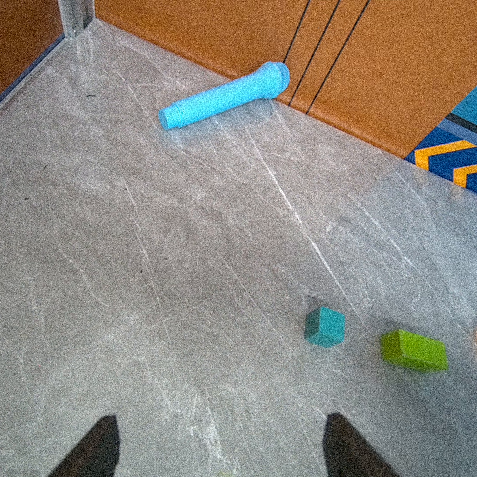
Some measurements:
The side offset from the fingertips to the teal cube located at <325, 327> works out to 11.0 cm to the right.
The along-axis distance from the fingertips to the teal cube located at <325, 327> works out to 18.8 cm.
